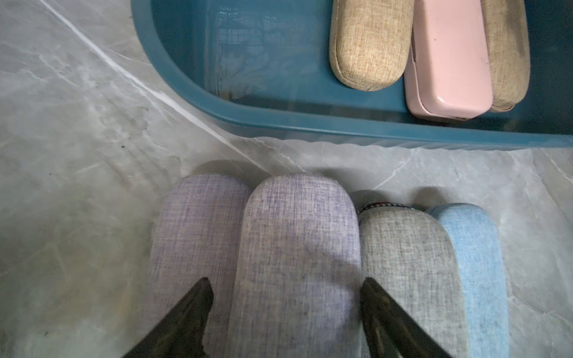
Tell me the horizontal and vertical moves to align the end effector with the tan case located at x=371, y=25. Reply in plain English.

That's 0.065 meters right and 0.115 meters up.

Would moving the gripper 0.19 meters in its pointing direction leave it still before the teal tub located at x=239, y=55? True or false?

False

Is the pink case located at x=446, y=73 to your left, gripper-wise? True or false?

False

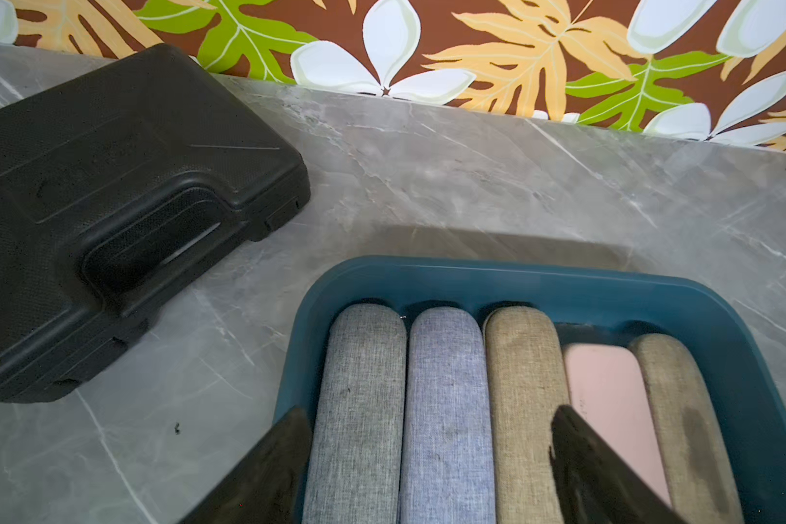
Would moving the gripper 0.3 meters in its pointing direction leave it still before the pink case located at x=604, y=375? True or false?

False

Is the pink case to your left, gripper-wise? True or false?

False

